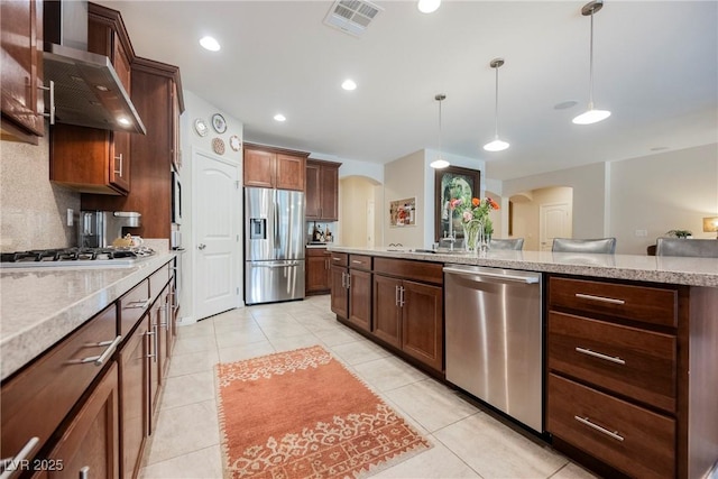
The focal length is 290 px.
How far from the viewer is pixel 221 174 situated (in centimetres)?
384

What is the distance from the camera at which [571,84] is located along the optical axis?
3135 mm

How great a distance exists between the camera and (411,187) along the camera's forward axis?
5699mm

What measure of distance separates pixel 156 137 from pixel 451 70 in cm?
284

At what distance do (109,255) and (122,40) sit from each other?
1861mm

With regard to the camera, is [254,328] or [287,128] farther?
[287,128]

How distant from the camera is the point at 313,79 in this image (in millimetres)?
3070

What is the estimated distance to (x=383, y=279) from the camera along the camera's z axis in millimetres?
2541

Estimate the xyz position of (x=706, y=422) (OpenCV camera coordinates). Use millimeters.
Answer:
(1336, 703, 1117)

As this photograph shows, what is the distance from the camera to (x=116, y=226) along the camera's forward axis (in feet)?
7.75

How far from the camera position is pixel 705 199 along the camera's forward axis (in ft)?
16.7

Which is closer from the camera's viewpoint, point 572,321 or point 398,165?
point 572,321

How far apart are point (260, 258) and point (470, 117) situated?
11.9 ft

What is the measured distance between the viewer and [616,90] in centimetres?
324

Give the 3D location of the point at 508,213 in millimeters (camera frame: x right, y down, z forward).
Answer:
(4726, -814, 9164)

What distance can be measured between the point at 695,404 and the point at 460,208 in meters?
1.59

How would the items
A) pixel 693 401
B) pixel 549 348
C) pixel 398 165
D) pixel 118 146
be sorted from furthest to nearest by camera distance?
pixel 398 165 → pixel 118 146 → pixel 549 348 → pixel 693 401

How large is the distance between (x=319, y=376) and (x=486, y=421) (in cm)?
114

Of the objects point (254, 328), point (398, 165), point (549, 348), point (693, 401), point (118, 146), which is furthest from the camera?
point (398, 165)

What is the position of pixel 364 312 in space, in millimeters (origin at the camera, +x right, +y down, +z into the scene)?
(49, 712, 2836)

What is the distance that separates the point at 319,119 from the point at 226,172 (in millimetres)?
1476

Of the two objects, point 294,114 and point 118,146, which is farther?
point 294,114

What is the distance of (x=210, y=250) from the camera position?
3.69 meters
